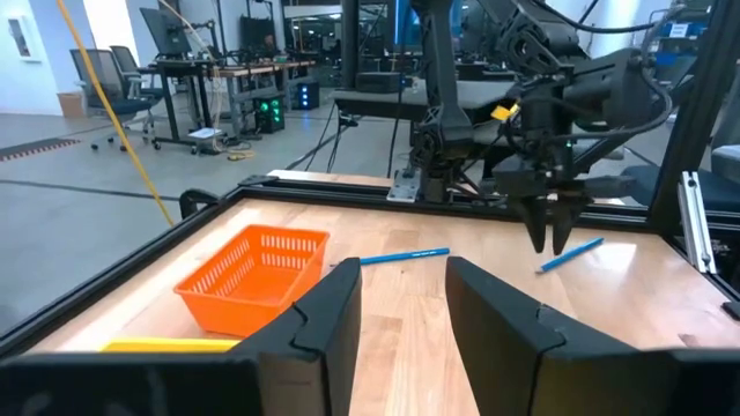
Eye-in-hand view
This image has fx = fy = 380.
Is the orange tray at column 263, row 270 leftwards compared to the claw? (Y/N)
Y

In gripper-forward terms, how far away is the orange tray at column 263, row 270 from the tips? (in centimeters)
33.1 centimeters

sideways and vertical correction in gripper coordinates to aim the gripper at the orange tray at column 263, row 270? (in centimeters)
left: 15.4 centimeters and down: 18.3 centimeters

